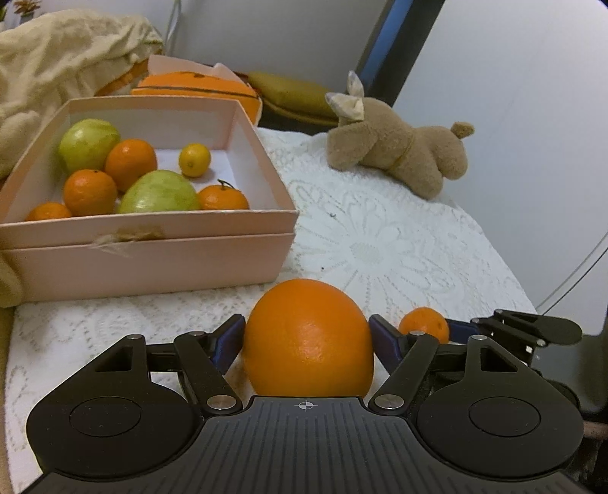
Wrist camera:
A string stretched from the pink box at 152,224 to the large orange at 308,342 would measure 9 cm.
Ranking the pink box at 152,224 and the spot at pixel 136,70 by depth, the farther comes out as the spot at pixel 136,70.
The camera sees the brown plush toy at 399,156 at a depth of 38 cm.
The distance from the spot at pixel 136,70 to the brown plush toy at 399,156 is 52 cm.
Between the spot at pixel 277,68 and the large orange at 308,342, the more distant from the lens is the spot at pixel 277,68.
